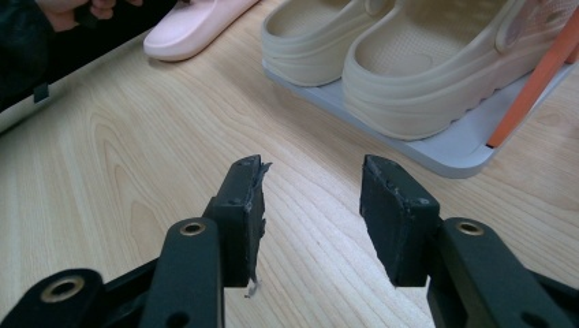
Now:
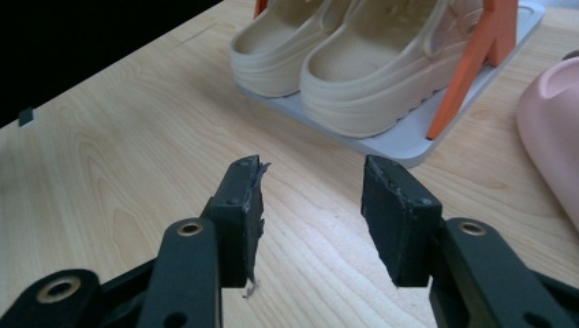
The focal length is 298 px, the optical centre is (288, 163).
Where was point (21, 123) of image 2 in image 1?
[36, 99]
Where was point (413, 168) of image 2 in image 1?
[467, 179]
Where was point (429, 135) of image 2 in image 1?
[490, 142]
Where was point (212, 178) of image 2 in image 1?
hidden
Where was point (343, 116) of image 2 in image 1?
[393, 116]
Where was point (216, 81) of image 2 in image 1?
[241, 64]
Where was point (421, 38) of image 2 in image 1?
[494, 28]
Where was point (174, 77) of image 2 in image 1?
[195, 57]
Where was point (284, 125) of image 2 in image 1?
[318, 118]
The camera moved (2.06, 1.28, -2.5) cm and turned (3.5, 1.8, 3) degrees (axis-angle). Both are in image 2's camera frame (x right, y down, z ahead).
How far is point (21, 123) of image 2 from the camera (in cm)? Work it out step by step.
Same point in image 1: (36, 99)
Lens distortion: small
With the camera's turn undone = (36, 99) rotated by (-3.5, -1.8, -3) degrees = (20, 130)
Disparity in y = 130 - 123 = 7 px, too small to triangulate
Estimated depth: about 43.7 cm
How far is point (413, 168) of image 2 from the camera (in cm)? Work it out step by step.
Same point in image 1: (467, 179)
Lens distortion: small
With the camera's turn undone = (467, 179) rotated by (-3.5, -1.8, -3) degrees = (456, 188)
Disparity in x = 456 - 413 = 43 px
Pixels from centre = 456 - 288 = 168 px
Depth = (focal length * move right - pixels from centre * move ahead) / disparity = (298 * 2.06 - 168 * (-2.5)) / 43 = (613.88 - (-420)) / 43 = 1033.88 / 43 = 24.0 cm
